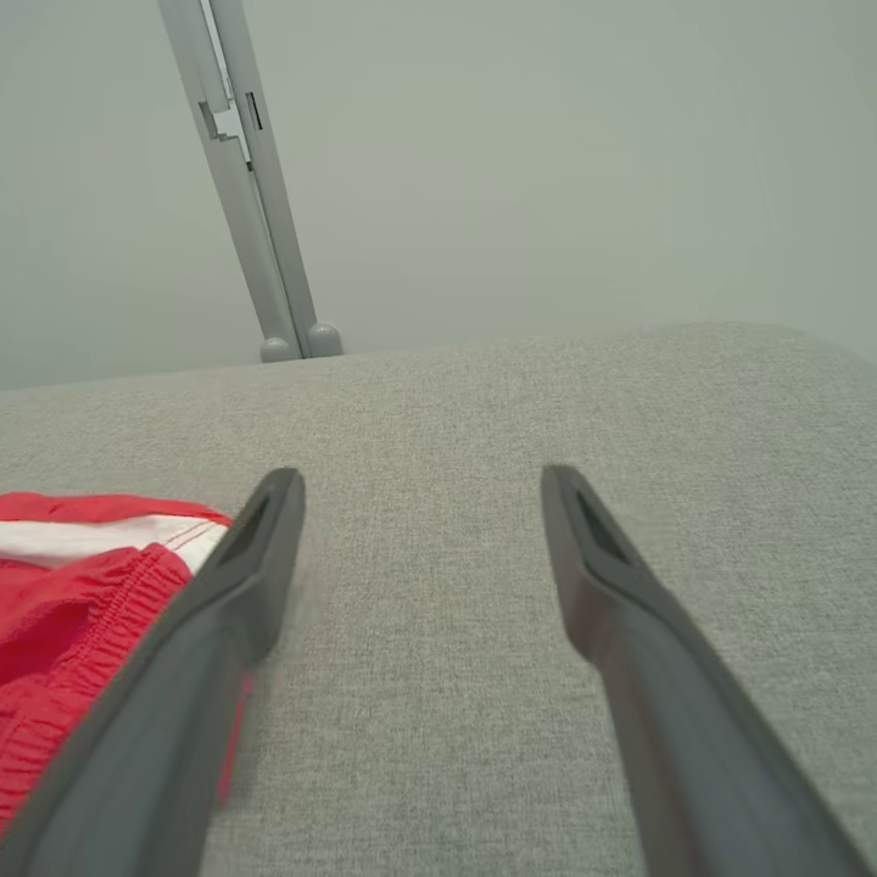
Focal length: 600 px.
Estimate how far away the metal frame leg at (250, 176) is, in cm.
62.7
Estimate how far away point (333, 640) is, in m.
0.21
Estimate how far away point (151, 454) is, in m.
0.32
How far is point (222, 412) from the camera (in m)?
0.36
